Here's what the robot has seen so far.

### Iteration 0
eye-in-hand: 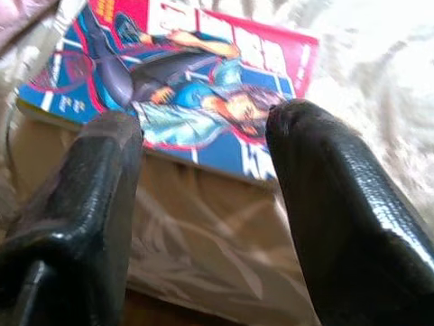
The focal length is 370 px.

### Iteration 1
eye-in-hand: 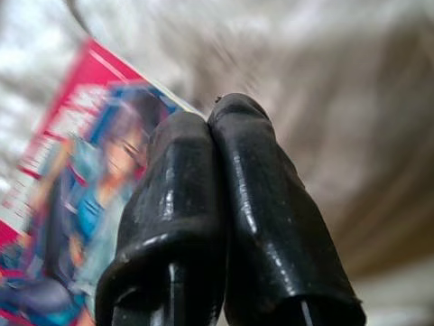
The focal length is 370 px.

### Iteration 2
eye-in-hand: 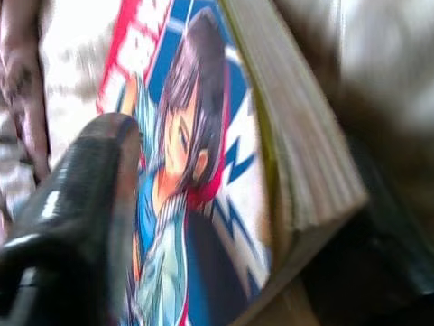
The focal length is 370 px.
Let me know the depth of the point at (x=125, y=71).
About 17.7 cm.

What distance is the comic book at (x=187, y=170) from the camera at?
About 11.2 cm.

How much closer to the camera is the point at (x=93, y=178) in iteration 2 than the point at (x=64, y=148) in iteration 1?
18.4 cm.

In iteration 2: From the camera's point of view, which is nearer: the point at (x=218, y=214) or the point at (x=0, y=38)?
The point at (x=218, y=214).

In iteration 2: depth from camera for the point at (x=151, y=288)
About 12.6 cm.

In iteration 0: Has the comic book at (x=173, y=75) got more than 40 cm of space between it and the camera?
No.

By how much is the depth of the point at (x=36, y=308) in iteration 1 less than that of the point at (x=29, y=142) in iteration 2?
21.0 cm.

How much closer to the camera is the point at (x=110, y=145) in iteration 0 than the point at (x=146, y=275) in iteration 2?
6.4 cm.

